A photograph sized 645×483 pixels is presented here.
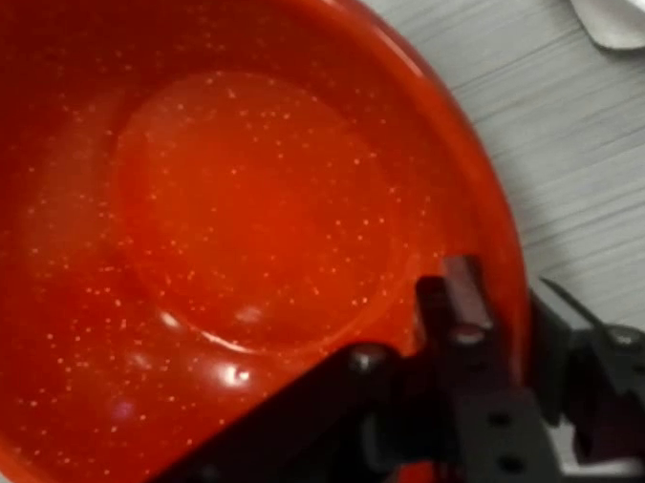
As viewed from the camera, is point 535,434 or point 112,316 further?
point 112,316

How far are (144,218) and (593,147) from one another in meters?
0.135

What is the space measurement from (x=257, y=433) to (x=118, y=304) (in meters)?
0.133

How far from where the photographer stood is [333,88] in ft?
0.587

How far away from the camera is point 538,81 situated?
19.1 centimetres

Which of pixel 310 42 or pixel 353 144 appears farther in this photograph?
pixel 353 144

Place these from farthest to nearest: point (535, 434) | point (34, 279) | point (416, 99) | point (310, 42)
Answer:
point (34, 279), point (310, 42), point (416, 99), point (535, 434)

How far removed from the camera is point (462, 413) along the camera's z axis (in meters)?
0.099

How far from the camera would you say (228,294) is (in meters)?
0.222

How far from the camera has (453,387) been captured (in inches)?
4.27

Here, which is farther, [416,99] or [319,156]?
[319,156]

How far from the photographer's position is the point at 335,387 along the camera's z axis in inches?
4.39

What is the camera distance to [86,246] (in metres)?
0.218

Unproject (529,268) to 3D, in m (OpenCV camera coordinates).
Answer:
(0.063, 0.008, 0.209)

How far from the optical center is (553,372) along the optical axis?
5.17 inches

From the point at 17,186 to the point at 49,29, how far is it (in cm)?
5.3

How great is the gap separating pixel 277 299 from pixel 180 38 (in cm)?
8.3

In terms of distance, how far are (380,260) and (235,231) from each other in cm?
4.5

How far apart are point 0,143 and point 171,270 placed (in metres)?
0.061

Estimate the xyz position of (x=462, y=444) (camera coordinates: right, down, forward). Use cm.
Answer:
(1.9, 2.7, 9.3)

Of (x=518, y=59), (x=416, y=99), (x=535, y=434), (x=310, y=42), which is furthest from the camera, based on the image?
(x=518, y=59)

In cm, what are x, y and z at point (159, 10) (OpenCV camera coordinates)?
(-3.8, -5.5, 16.7)

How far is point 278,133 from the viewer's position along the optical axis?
19.7 cm
